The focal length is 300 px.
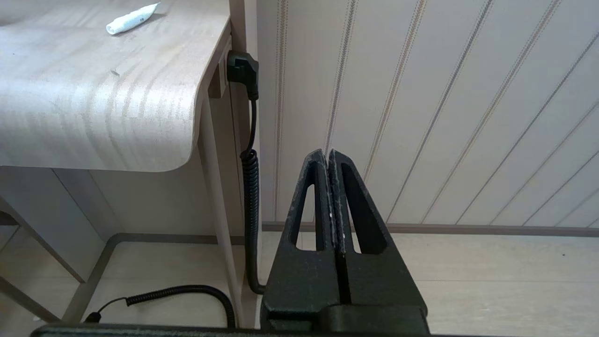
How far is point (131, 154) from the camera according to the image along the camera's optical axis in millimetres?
257

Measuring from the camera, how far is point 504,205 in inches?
37.17

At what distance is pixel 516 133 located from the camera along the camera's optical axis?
72.5cm

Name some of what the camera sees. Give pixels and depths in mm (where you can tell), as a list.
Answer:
- tube (131, 18): 311 mm
- coiled black cable (250, 187)

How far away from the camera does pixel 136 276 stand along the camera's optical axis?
91.5 cm

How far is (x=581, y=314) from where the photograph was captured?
2.956 ft

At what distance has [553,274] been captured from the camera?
0.96 meters

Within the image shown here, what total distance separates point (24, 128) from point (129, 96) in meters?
0.09

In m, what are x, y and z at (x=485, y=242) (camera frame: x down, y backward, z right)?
(0.258, -1.034, 0.649)

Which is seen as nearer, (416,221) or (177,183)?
(177,183)

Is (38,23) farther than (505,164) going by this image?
No

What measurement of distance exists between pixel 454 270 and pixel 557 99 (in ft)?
1.90

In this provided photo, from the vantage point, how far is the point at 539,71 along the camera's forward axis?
1.994ft

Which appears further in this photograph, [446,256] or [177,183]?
[446,256]

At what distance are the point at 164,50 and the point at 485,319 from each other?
3.451ft

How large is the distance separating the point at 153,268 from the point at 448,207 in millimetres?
952

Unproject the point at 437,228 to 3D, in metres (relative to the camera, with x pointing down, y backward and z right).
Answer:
(0.207, -1.030, 0.477)

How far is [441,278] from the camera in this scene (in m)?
0.95
